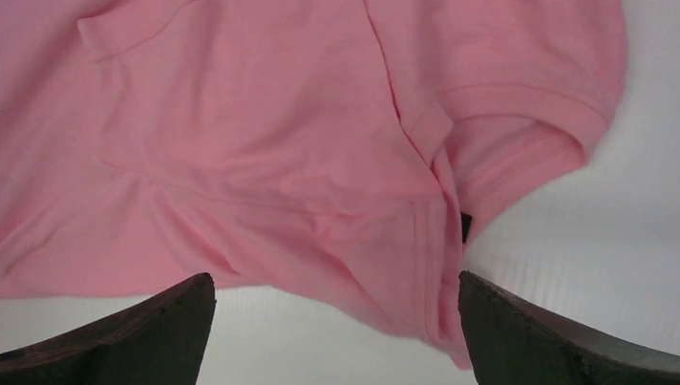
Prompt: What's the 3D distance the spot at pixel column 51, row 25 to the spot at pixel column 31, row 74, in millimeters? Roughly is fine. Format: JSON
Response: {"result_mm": 35}

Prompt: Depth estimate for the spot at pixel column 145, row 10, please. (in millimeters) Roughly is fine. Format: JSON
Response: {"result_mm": 249}

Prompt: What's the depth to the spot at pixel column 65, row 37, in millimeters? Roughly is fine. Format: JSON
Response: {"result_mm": 263}

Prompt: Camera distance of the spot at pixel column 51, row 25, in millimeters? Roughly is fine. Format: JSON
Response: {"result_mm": 265}

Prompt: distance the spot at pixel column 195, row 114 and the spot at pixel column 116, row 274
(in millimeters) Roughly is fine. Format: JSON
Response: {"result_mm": 125}

